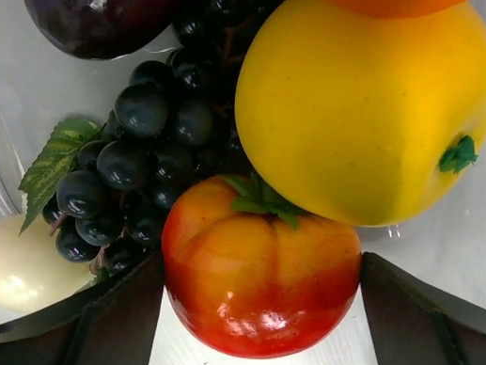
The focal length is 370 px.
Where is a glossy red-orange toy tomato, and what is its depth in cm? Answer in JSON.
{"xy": [260, 284], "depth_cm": 11.4}
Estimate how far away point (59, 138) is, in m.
0.164
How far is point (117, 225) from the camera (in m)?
0.146
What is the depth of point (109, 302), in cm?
9.5
